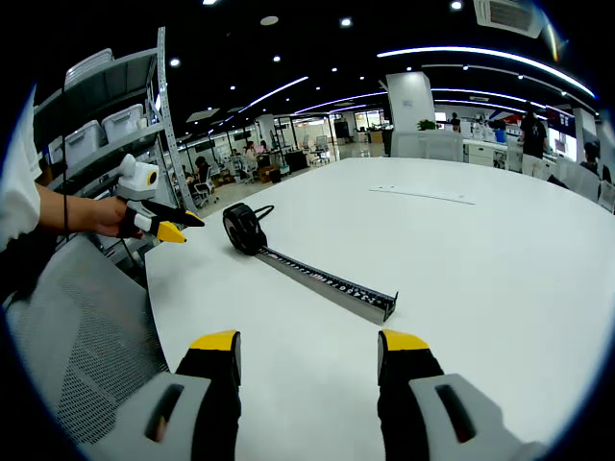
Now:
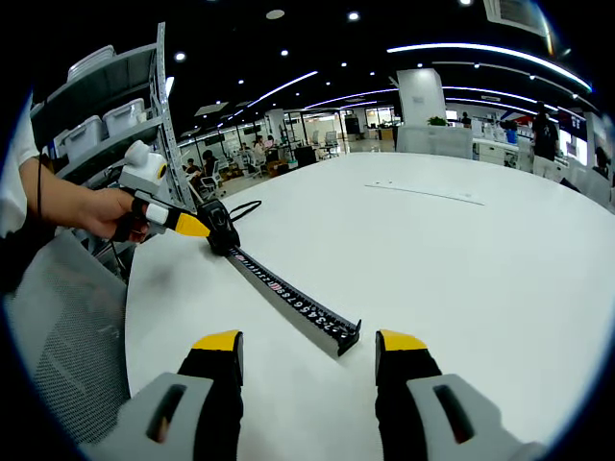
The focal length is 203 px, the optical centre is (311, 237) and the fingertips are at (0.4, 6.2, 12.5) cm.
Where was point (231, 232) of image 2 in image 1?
[260, 234]
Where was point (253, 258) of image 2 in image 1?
[286, 256]
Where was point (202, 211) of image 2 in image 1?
[231, 215]
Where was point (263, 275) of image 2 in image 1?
[302, 269]
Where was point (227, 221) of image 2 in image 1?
[256, 223]
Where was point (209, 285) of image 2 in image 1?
[242, 283]
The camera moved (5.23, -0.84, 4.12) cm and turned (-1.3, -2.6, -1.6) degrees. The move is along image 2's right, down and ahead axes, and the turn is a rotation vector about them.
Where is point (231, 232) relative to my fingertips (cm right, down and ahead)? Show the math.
Same point in image 1: (260, 234)
Lens distortion: too large to triangulate
Estimated depth ≈ 30.4 cm
Right of the camera ≈ -12.6 cm
Down from the camera ≈ -0.8 cm
From the fingertips = (right, down, depth) - fingertips = (-12.6, -0.8, 30.4) - (0.4, 6.2, 12.5) = (-13.0, -7.0, 17.9) cm
If I closed now, would that point be between the fingertips? no
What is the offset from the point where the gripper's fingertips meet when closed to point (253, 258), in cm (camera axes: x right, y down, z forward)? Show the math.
Same point in image 1: (286, 256)
Lens distortion: small
With the camera's turn undone = (286, 256) rotated by (1.3, 2.6, 1.6) degrees = (295, 251)
Parallax in x = 295 - 253 = 42 px
Pixels from centre = 295 - 311 = -16 px
Depth = (focal length * move right - pixels from centre * move ahead) / parallax = (203 * 5.23 - (-16) * 4.12) / 42 = (1061.69 - (-65.92)) / 42 = 1127.61 / 42 = 26.8 cm
Right of the camera ≈ -7.9 cm
Down from the camera ≈ 2.9 cm
From the fingertips = (right, down, depth) - fingertips = (-7.9, 2.9, 26.8) - (0.4, 6.2, 12.5) = (-8.3, -3.3, 14.3) cm
If I closed now, would that point be between the fingertips? no
